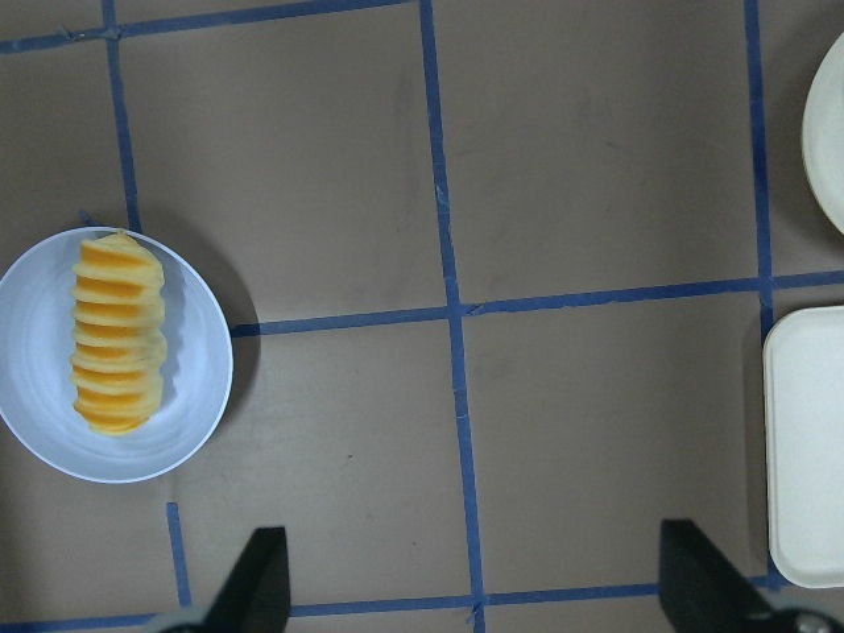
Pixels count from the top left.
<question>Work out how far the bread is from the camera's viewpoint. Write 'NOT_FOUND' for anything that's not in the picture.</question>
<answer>0.449 m</answer>
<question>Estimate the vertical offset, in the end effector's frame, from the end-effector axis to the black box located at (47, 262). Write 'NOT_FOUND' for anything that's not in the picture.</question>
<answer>NOT_FOUND</answer>
